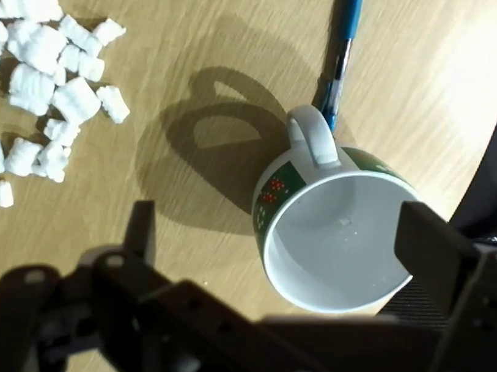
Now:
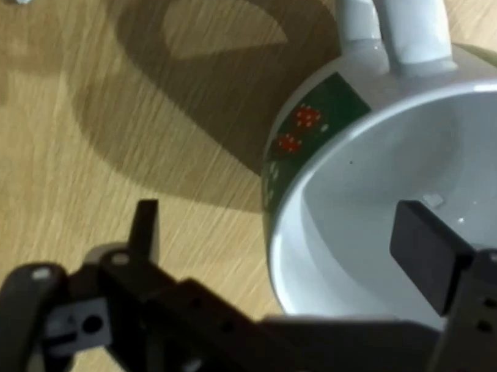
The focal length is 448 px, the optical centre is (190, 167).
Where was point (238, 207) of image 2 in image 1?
[233, 232]
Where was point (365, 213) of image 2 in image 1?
[308, 232]
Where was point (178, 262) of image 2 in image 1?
[195, 270]
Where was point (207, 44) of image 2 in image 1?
[217, 141]
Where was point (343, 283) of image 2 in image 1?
[298, 272]
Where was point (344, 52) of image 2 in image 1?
[292, 147]
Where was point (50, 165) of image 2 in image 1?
[119, 211]
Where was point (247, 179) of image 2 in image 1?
[238, 215]
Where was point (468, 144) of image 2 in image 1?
[360, 190]
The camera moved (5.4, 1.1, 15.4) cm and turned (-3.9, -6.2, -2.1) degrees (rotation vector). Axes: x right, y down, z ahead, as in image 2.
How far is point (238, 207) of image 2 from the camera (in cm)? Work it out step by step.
In image 1: (233, 232)
Lens distortion: small
Without the rotation = (233, 232) rotated by (3.9, 6.2, 2.1) degrees = (280, 204)
Parallax in x = 280 - 238 = 42 px
Pixels from centre = 280 - 190 = 90 px
Depth = (focal length × move right - pixels from centre × move ahead) / parallax = (448 × 5.4 - 90 × 15.4) / 42 = (2419.2 - 1386) / 42 = 1033.2 / 42 = 24.6 cm
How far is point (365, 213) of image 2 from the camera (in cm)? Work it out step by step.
In image 1: (308, 232)
Lens distortion: small
Without the rotation = (308, 232) rotated by (3.9, 6.2, 2.1) degrees = (358, 208)
Parallax in x = 358 - 365 = -7 px, too small to triangulate
Estimated depth ≈ 23.4 cm
